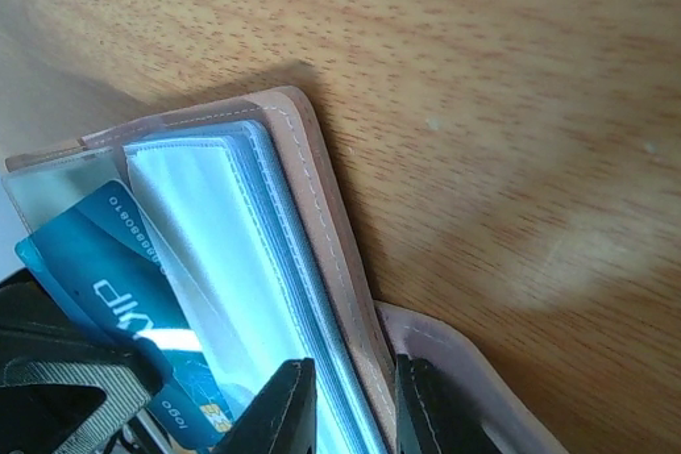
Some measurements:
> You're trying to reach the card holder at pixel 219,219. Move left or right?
left
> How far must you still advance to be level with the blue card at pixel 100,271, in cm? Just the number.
5.0
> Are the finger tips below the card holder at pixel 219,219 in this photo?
yes
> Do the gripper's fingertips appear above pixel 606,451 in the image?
yes
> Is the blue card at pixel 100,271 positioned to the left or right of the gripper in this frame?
left
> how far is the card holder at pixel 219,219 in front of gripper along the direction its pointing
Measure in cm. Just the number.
2.1
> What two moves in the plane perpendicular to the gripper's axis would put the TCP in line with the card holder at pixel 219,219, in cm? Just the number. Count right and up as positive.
(-2.8, 2.3)
